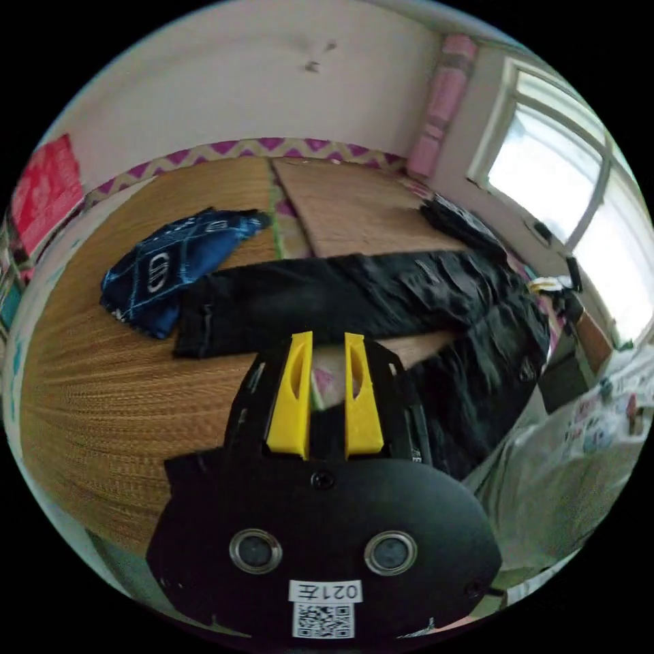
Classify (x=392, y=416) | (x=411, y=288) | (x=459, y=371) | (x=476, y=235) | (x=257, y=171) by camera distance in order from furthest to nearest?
(x=257, y=171)
(x=476, y=235)
(x=411, y=288)
(x=459, y=371)
(x=392, y=416)

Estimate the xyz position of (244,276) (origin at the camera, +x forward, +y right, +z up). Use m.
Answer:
(0.311, -0.152, 0.097)

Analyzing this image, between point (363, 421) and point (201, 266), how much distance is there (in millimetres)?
347

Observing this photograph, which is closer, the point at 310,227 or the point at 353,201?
the point at 310,227

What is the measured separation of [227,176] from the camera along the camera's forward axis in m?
0.742

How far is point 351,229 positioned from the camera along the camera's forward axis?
20.46 inches

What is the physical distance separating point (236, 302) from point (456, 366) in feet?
1.244

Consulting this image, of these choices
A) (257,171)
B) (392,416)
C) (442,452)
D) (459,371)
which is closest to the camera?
(392,416)

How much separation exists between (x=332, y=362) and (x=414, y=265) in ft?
1.171

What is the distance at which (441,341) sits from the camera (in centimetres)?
34.0

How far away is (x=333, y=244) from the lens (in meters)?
0.450

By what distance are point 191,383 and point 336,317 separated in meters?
0.238

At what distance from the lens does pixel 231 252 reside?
35.9 cm

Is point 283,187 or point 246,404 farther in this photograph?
point 283,187

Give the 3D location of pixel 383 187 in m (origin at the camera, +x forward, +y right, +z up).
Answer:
(0.994, 0.337, 0.920)

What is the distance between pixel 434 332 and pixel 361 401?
33.5cm

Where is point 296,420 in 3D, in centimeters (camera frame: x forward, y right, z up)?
(6.9, -1.3, -3.4)

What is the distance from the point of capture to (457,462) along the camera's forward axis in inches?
8.41

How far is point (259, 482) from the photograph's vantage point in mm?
44

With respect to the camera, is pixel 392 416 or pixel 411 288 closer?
pixel 392 416

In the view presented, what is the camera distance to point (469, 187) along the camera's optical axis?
3.854 ft

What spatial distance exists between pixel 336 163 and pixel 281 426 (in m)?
1.981

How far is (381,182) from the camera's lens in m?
1.086
